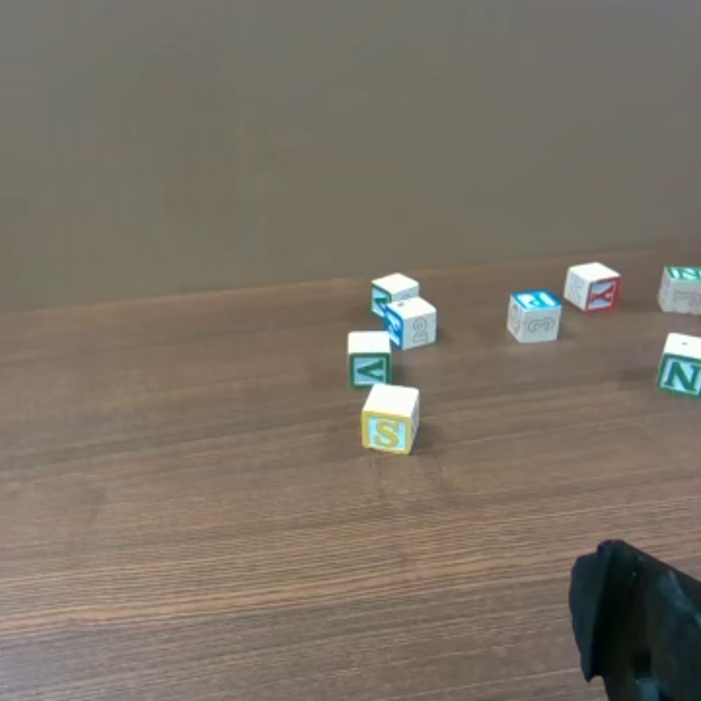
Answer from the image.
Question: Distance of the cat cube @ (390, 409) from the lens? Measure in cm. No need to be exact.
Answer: 38

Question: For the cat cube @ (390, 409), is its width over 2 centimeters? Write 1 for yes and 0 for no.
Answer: 1

